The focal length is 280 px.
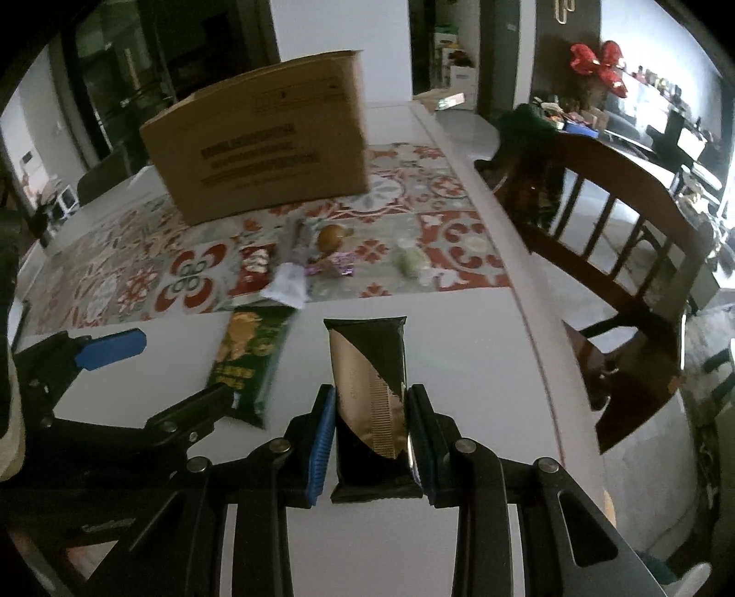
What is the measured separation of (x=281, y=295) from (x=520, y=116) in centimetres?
40.0

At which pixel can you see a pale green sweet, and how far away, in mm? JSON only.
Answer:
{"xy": [411, 264], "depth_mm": 207}

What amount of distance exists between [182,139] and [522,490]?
1.140ft

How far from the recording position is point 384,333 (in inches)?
5.12

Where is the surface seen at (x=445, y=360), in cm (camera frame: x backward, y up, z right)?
(-17.3, -2.8, 4.7)

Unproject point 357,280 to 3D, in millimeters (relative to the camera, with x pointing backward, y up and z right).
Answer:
(-215, 27, -11)

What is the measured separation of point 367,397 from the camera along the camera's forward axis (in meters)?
0.115

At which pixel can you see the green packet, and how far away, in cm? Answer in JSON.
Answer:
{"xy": [247, 363], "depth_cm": 16.8}

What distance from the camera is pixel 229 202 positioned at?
0.890 feet

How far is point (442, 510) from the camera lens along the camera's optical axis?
0.124m

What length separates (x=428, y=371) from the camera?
170 mm

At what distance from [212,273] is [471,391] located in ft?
0.793

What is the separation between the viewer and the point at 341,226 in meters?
0.234

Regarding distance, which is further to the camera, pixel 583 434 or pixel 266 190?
pixel 266 190

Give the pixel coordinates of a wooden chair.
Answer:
[611, 230]

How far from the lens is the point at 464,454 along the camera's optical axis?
7.2 cm

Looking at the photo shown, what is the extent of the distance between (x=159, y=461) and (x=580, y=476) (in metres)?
0.214

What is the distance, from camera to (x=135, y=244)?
301mm

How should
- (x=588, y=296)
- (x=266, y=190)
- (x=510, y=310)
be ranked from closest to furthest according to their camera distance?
1. (x=510, y=310)
2. (x=266, y=190)
3. (x=588, y=296)

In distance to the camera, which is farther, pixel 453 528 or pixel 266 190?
pixel 266 190
